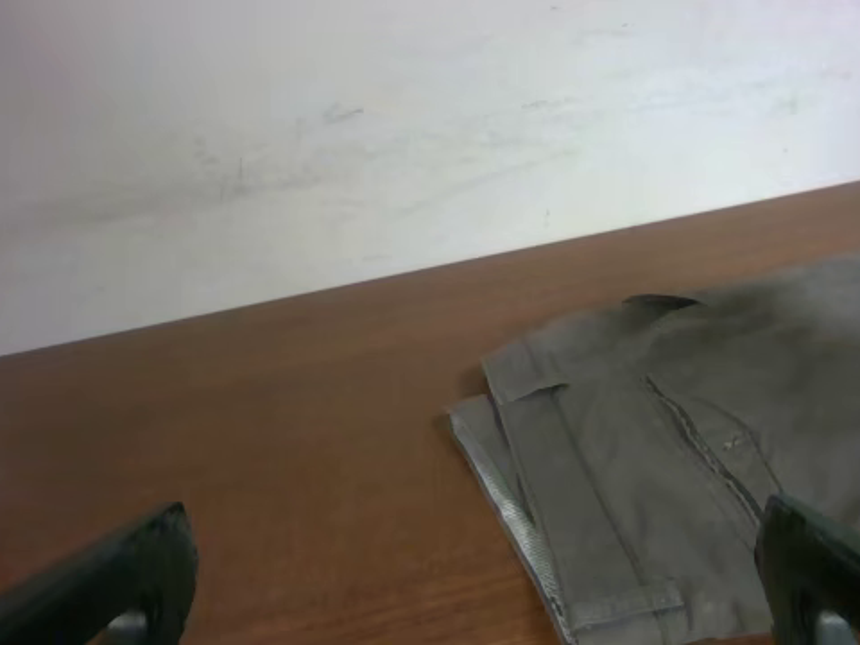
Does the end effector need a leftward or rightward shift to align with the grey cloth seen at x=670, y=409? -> right
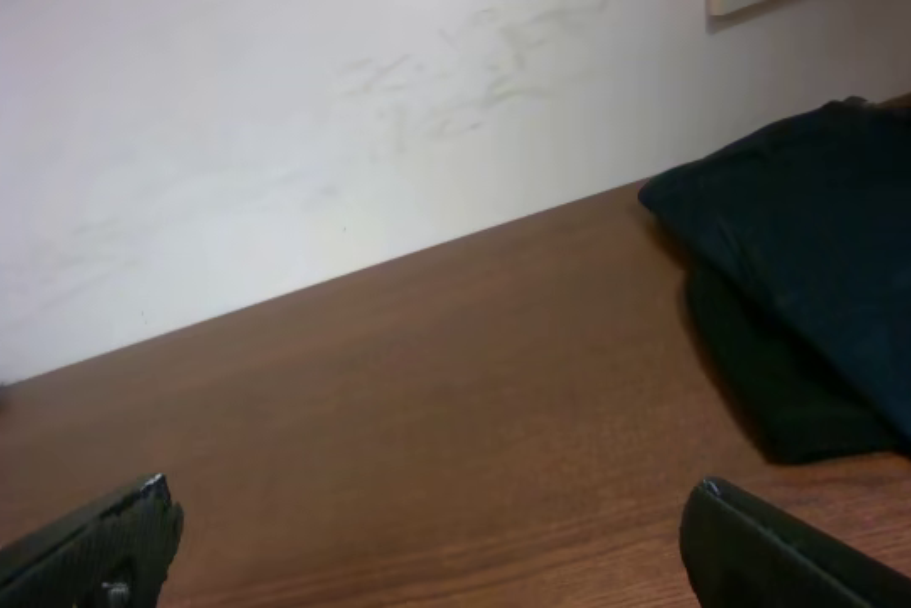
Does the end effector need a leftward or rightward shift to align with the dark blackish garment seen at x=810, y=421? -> right
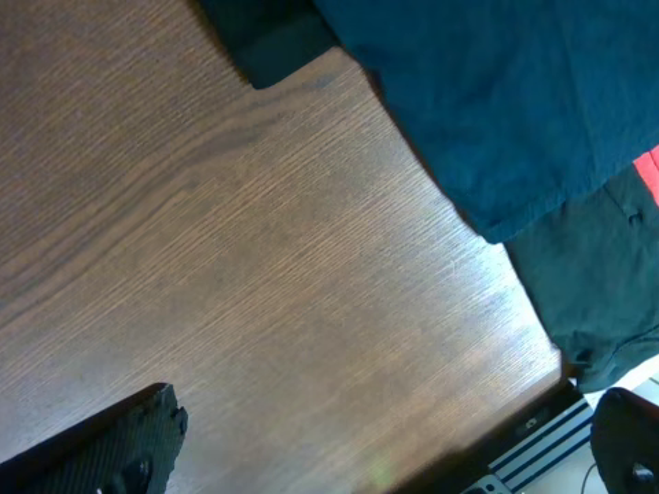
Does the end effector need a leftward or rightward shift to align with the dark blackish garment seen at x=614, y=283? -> right
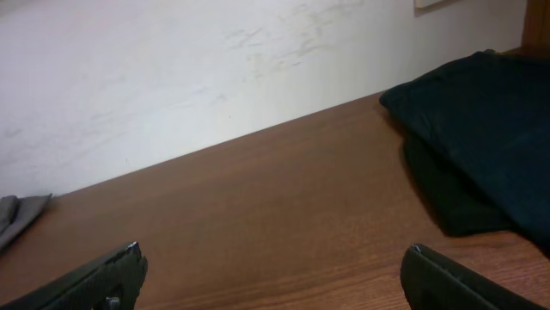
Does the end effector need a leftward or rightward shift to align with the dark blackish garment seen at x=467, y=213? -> right
